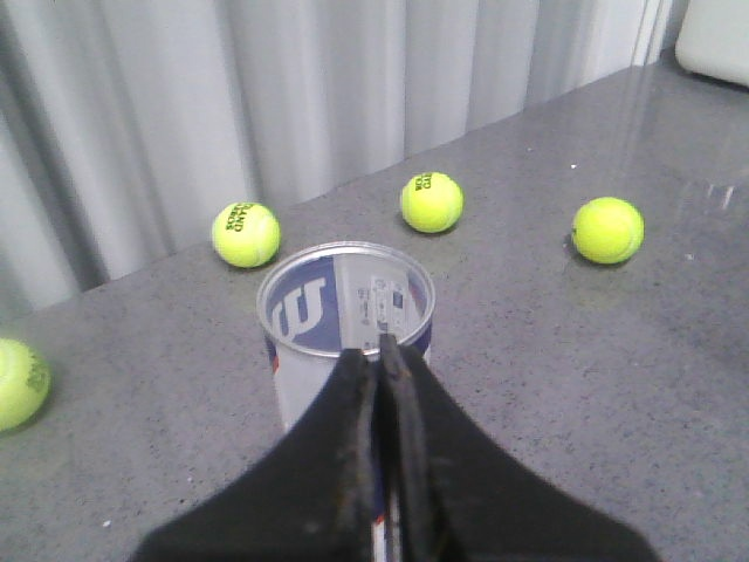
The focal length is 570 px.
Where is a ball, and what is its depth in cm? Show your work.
Position in the image: (246, 233)
Opposite edges: (212, 235), (280, 235)
Apparent span = 280 - 212 = 68 px
Real span ~ 6.6 cm
Depth = focal length * real span / apparent span = 570 * 6.6 / 68 = 55.3 cm
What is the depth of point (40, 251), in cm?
54.3
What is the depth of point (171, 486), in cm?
40.5
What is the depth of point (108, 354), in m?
0.509
